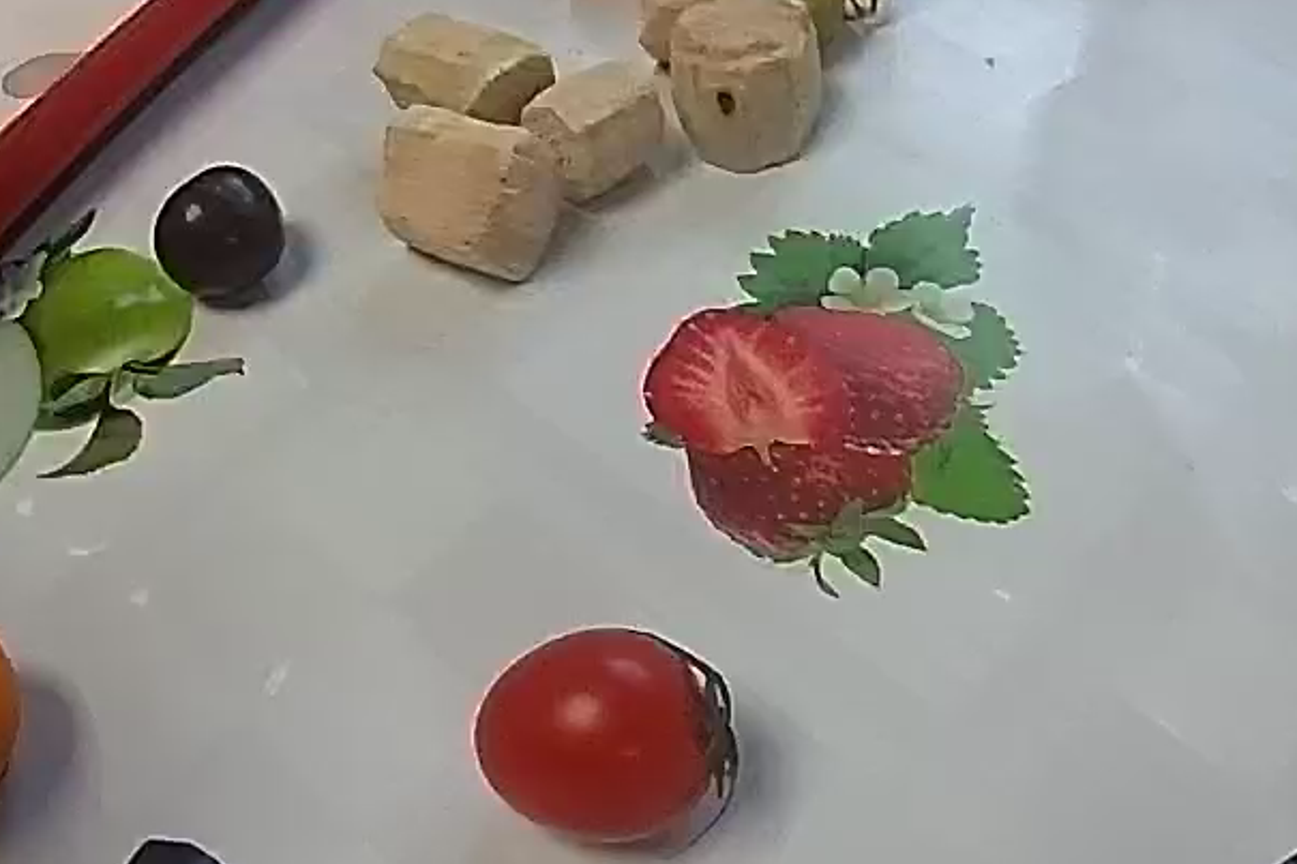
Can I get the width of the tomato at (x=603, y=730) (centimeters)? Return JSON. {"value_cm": 3.8}
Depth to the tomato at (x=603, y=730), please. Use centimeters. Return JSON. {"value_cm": 18.0}
